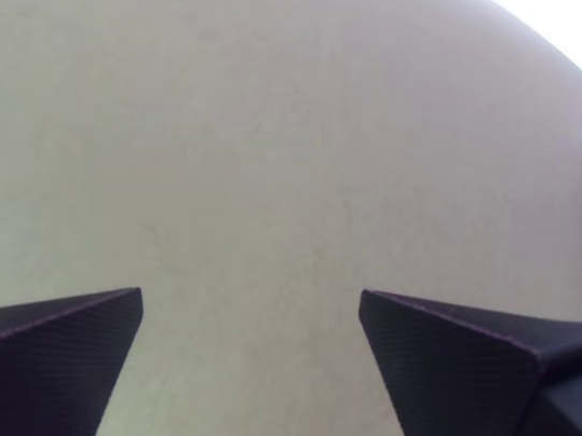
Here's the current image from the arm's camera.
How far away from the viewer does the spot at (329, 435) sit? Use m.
Around 0.244 m.

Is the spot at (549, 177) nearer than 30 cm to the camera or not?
No.

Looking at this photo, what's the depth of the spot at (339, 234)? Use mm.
Around 264 mm.

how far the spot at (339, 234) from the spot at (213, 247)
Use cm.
Around 9.1 cm.

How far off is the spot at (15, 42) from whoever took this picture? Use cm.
Around 18.2 cm.

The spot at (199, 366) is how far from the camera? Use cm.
Around 21.4 cm.

